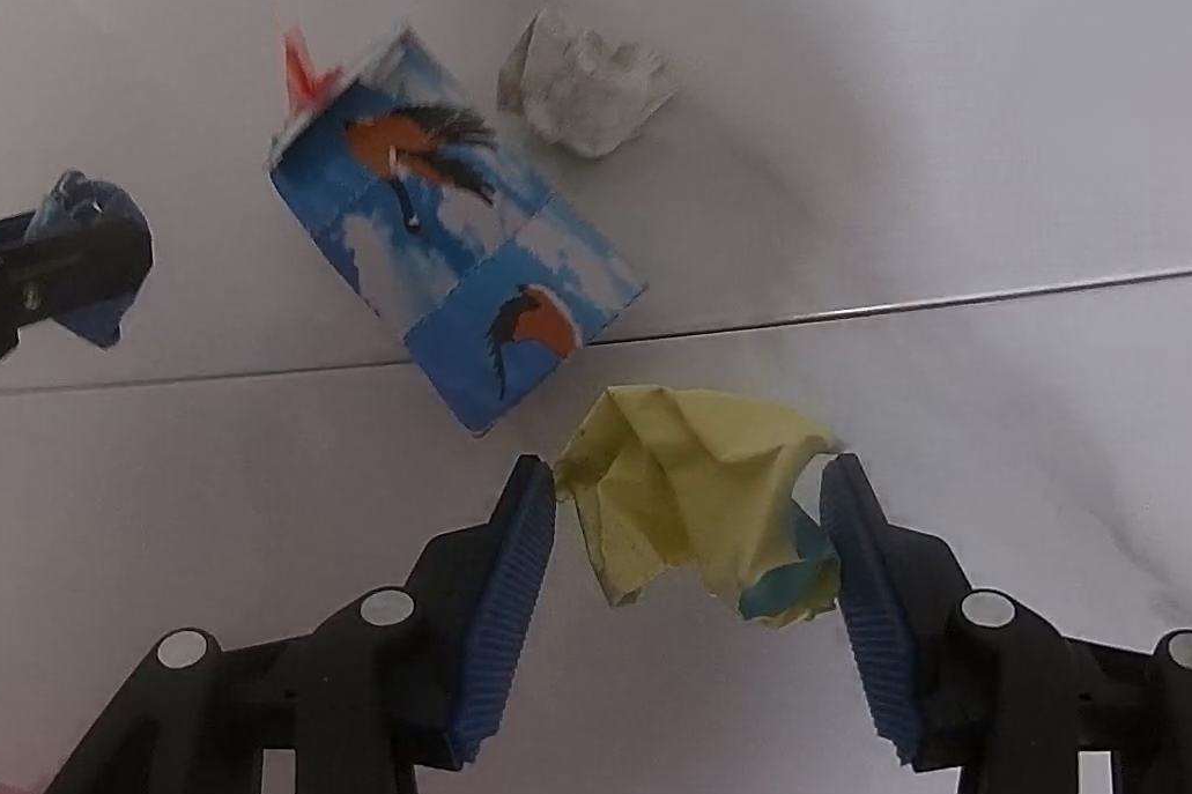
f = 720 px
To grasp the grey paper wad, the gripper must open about 4.1 cm.
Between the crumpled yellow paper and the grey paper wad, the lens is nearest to the crumpled yellow paper.
